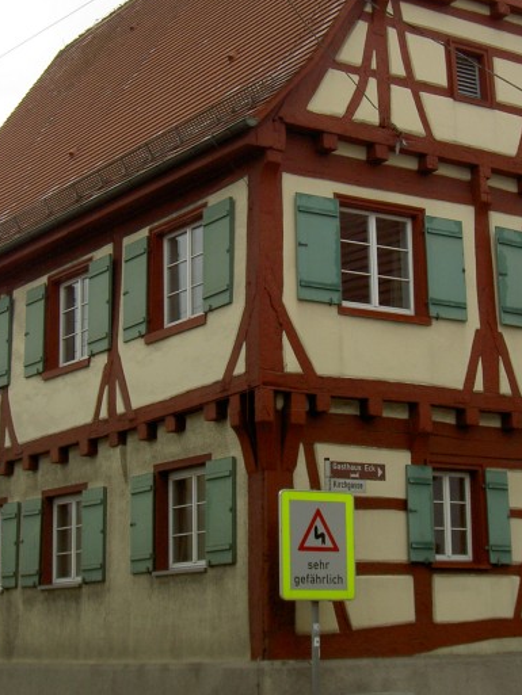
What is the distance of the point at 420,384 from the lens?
16.9m

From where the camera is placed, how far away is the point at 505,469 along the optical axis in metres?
17.7

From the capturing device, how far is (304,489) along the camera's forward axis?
15887 mm

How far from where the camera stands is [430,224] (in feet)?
57.3

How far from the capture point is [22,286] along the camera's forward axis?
70.0 feet

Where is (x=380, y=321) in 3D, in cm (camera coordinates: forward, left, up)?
(1671, -130, 28)

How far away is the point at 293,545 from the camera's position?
1481 centimetres

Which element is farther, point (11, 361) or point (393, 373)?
point (11, 361)

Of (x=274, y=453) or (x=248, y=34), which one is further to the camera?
(x=248, y=34)

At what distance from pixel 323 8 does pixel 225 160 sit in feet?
8.30

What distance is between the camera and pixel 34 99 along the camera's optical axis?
2768 centimetres

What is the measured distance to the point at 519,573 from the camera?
57.6 feet

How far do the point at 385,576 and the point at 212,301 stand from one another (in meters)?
3.45

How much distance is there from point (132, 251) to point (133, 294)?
556mm

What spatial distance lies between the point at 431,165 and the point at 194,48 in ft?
16.4

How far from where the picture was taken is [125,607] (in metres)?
18.1

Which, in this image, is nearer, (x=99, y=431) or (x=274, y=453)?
(x=274, y=453)

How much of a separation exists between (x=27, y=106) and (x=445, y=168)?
39.0 feet

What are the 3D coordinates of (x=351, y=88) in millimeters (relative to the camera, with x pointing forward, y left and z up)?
(17088, -1014, 2895)

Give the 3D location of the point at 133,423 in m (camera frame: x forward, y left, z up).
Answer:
(17.99, 1.48, -0.88)

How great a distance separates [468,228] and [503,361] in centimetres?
162
